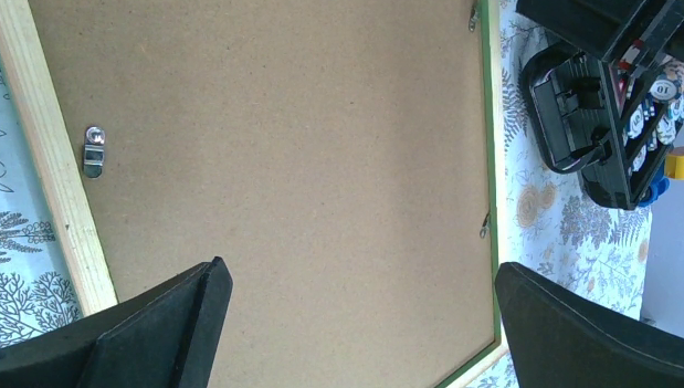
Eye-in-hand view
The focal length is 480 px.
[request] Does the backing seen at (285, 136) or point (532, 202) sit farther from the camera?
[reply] point (532, 202)
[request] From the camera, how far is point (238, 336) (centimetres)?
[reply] 28.4cm
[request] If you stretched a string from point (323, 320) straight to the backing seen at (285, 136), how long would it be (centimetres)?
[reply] 12.7cm
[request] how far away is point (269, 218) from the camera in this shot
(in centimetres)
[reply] 28.6cm
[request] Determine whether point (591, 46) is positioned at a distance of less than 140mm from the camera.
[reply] no
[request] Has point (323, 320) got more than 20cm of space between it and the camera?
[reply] yes
